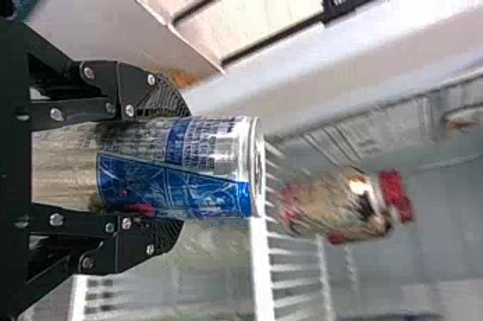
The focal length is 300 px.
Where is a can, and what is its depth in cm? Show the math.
Location: (170, 168)
Edge pixels: (148, 121), (148, 214)
Span in pixels = 214 - 121 = 93 px
Real span: about 4.3 cm
Distance from the camera = focal length * real span / span in pixels = 300 * 4.3 / 93 = 13.9 cm
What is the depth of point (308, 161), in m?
0.44
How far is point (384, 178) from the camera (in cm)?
30.0
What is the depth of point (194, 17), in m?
1.23
